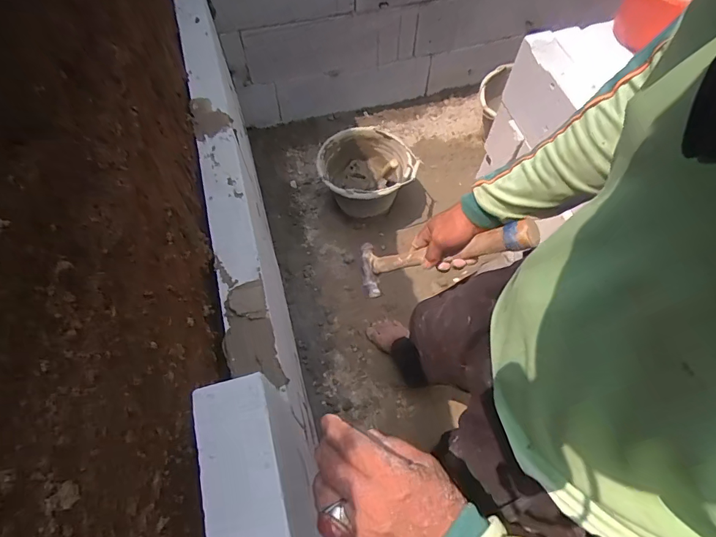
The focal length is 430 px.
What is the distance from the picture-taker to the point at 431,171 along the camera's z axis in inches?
62.83

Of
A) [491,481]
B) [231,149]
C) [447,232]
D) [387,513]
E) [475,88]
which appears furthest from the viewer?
[475,88]

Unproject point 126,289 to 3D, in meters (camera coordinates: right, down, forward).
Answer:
(-0.241, 0.022, 0.447)

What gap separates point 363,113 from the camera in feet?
5.640

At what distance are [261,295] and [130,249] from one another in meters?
0.262

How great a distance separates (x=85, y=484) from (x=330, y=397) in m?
0.943

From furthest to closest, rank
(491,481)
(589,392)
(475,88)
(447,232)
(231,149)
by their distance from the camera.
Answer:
(475,88) → (231,149) → (447,232) → (491,481) → (589,392)

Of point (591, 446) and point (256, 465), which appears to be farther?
point (256, 465)

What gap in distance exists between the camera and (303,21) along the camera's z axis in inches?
53.09

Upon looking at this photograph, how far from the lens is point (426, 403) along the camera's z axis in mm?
1216

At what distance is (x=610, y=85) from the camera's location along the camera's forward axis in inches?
17.15

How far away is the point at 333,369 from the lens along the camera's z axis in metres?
1.254

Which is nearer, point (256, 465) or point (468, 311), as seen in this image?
point (256, 465)

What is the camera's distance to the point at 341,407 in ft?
3.973

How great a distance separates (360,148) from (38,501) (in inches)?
52.85

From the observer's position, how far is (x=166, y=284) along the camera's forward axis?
0.540 m

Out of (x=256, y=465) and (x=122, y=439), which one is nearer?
(x=122, y=439)

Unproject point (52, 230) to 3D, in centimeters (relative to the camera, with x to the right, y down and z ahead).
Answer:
(-25.2, -3.1, 35.5)

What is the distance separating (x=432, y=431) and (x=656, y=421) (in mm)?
1020

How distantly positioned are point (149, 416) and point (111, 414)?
0.269ft

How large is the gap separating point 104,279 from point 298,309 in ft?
2.993

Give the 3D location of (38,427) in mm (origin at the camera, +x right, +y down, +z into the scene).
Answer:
(-203, 101, 274)

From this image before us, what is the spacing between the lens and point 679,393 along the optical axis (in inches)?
8.16
